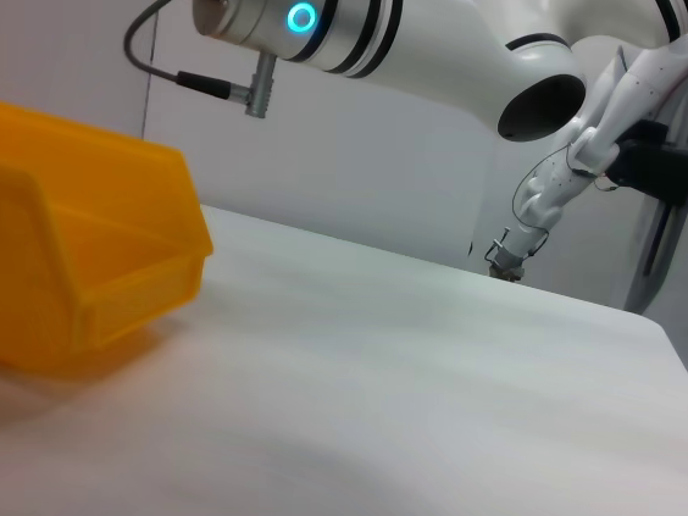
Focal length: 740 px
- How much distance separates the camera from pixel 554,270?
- Pixel 554,270 sits about 2323 millimetres away.
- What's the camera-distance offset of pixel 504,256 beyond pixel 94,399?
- Around 1605 millimetres deeper.
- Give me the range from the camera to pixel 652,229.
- It's 1967 millimetres away.
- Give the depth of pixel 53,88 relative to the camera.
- I'd estimate 747 millimetres.
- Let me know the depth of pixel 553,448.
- Looks like 458 millimetres.
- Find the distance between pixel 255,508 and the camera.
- I'd say 345 millimetres.
